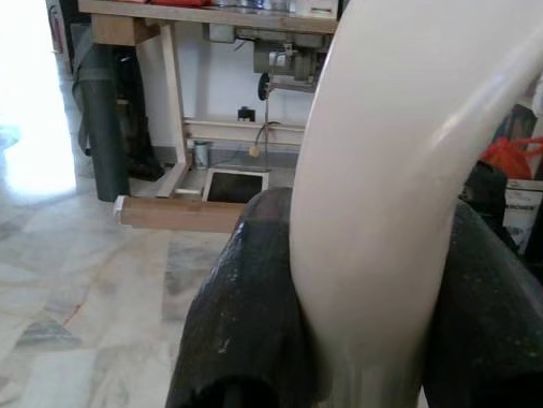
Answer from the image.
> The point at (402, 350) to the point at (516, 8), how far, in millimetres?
60 millimetres.
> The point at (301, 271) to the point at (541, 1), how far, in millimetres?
59 millimetres.
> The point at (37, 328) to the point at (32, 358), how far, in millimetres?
100 millimetres.
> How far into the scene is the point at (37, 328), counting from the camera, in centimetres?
111.3 centimetres.
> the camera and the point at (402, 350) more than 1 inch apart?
Yep.
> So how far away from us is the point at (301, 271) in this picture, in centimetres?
6.3 centimetres.
